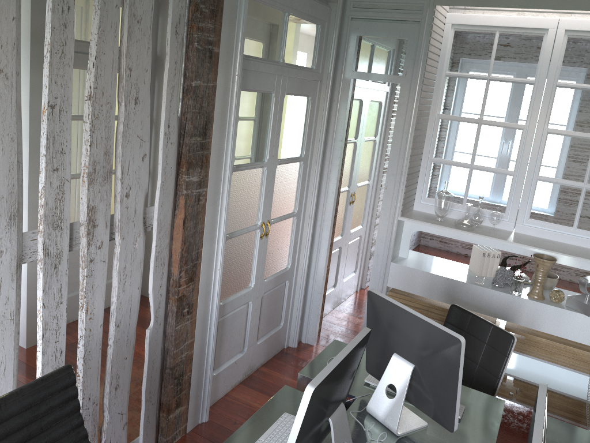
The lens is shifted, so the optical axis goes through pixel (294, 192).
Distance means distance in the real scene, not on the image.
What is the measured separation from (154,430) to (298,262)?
160 centimetres

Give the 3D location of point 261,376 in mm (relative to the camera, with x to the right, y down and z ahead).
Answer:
(-239, 1302, 3613)

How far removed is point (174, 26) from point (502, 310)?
2.71m

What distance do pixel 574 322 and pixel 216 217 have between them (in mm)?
2335

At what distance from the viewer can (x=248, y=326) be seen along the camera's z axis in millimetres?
3464

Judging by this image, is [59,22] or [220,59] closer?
[59,22]

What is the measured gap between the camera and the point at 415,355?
200 centimetres

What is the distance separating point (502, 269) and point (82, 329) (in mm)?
2717

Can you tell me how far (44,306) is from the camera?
1961 mm

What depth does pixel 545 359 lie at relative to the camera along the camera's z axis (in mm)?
3326

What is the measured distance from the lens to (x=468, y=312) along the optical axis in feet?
9.37

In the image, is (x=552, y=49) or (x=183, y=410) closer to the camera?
(x=183, y=410)

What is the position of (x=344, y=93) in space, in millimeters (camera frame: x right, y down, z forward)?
(366, -733, 3750)

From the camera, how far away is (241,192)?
3.07 m

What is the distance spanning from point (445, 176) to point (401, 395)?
2.16m

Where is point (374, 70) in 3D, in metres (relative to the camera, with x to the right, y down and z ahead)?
(0.57, -0.88, 3.67)

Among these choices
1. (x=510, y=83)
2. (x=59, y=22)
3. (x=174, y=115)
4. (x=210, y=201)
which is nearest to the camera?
(x=59, y=22)

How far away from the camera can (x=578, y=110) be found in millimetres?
3371

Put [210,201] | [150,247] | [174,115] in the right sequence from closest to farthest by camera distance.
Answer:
[174,115], [210,201], [150,247]

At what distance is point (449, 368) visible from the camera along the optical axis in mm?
1893

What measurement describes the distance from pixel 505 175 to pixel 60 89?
295cm

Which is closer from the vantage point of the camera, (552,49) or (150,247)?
(552,49)

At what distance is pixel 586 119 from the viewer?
132 inches
